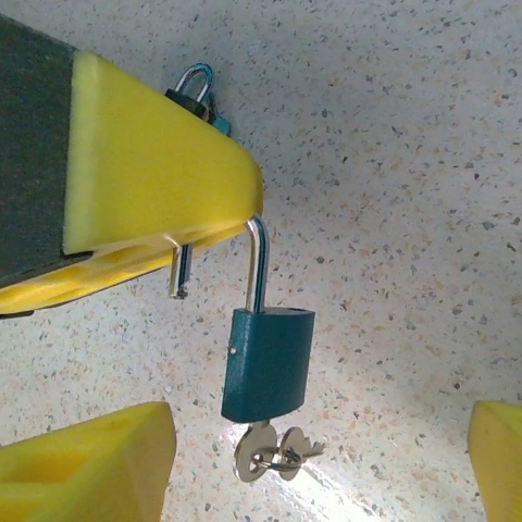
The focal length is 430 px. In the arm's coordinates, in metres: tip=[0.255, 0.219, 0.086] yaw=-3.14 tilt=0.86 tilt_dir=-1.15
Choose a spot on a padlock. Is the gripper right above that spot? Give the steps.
Padlock: pixel (271, 339)
Spot straight below the gripper: (408, 413)
Error right in the picture ≈ -0.008 m
Error up in the picture ≈ 0.017 m
Picture right, in the arm's axes = (cos(yaw), sin(yaw)) = (cos(-3.14), sin(-3.14)) = (-1.000, -0.002)
Picture up, in the arm's axes = (-sin(yaw), cos(yaw)) = (0.002, -1.000)
Move = error right × picture right + error up × picture up = -0.008 × (-1.000, -0.002) + 0.017 × (0.002, -1.000) = (0.008, -0.017) m
New position = tip + move = (0.255, 0.219) + (0.008, -0.017) = (0.263, 0.202) m
Length of the move = √(0.008² + (-0.017)²) = 0.019 m
Lined up (within 0.02 m)? 0.019 < 0.02, so yes
